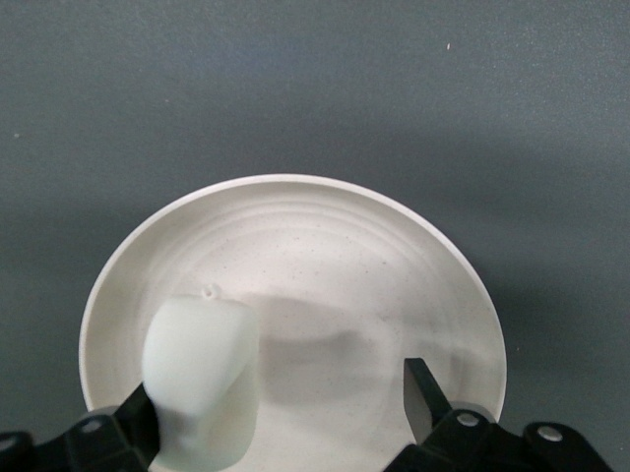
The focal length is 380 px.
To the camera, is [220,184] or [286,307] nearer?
[220,184]

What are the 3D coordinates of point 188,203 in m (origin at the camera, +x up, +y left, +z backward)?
(0.016, 0.056, -0.165)

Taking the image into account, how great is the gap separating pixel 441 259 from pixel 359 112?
0.248 ft

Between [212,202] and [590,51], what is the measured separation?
0.572 ft

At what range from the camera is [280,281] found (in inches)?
7.31

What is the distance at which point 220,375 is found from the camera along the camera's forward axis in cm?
13.1

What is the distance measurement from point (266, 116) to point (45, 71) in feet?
0.337

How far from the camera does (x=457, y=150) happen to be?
0.568 ft

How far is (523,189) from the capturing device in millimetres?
176

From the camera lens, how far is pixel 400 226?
17.0 cm

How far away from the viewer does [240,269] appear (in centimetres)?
18.4

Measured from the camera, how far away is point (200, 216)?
172 millimetres

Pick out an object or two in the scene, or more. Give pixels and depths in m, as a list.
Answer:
- plate [325, 266]: 0.183 m
- bun [202, 378]: 0.129 m

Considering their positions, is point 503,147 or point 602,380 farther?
point 602,380

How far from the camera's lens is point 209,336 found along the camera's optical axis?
136mm

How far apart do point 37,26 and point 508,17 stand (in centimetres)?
20.5

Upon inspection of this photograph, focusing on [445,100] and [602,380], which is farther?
[602,380]

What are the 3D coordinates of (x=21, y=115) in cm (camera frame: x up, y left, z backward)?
(5.9, 14.0, -17.8)
